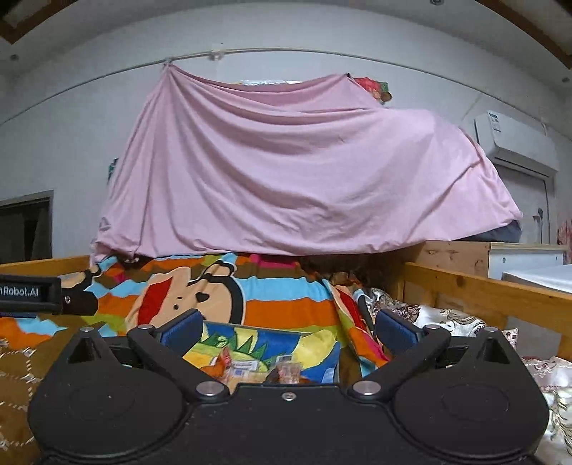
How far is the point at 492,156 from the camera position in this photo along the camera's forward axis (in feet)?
3.732

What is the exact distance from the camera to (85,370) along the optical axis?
0.165 feet

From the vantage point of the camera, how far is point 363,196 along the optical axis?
760 millimetres

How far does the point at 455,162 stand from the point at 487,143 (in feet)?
2.531

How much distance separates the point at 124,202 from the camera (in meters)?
0.909

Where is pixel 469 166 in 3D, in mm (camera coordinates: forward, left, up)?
(709, -598, 265)

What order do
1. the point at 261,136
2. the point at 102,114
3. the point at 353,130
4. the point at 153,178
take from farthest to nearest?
the point at 102,114, the point at 153,178, the point at 261,136, the point at 353,130

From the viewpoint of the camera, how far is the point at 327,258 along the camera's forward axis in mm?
890

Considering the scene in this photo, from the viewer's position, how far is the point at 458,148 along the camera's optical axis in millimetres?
742

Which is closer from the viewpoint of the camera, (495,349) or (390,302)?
(495,349)

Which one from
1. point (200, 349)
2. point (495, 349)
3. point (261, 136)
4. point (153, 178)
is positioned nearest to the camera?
point (495, 349)

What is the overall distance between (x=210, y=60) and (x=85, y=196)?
0.995 metres

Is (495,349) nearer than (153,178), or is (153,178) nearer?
(495,349)

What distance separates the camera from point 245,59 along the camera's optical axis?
3.759 feet

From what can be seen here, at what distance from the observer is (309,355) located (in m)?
0.519

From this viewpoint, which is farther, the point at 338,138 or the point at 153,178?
the point at 153,178

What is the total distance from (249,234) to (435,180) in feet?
2.017

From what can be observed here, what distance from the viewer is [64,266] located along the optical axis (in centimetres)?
64.6

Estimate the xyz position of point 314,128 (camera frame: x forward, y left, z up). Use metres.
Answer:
(0.837, -0.087, 0.398)

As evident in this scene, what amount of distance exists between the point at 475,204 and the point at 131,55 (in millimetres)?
1895

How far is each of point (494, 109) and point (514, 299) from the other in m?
1.684

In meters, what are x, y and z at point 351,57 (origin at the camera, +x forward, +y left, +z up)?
(1.169, -0.344, 1.037)

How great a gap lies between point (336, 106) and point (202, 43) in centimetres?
86.3
